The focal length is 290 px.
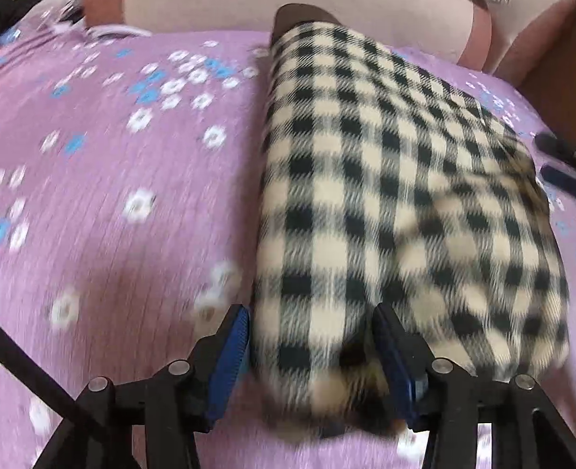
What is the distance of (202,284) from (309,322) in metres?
0.080

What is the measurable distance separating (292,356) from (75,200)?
0.188 m

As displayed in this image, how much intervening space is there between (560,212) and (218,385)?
1.400 feet

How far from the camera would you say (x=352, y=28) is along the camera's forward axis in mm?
372

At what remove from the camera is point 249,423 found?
0.400 ft

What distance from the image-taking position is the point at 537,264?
0.420ft

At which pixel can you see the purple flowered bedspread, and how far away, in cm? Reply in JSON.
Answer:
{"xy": [102, 184], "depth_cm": 18.3}

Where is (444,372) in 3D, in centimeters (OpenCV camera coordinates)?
(4.5, 4.1, 6.9)

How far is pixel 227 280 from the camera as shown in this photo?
0.538 ft

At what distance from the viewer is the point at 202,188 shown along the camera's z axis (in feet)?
0.637

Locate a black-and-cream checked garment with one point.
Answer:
(389, 203)

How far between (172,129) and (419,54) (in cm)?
44.0

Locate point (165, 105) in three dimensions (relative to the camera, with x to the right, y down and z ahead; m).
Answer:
(-0.115, -0.118, 0.233)

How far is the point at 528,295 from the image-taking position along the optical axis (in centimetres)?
12.3

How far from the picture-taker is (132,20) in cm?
30.8

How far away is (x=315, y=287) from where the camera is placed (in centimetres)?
11.1

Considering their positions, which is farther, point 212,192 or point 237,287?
point 212,192

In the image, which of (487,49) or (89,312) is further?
(487,49)

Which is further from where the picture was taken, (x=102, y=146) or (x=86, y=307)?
(x=102, y=146)
